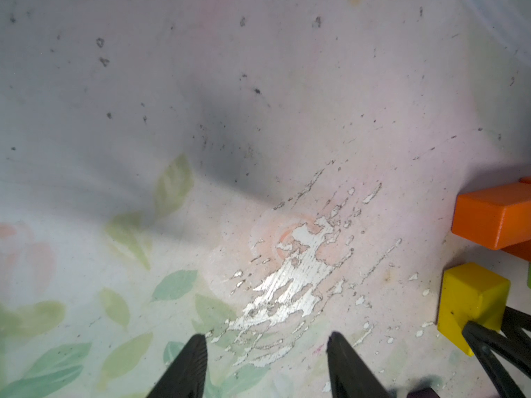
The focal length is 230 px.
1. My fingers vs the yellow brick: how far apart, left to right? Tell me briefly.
149 mm to the right or so.
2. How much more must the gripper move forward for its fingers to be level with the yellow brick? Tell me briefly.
60 mm more.
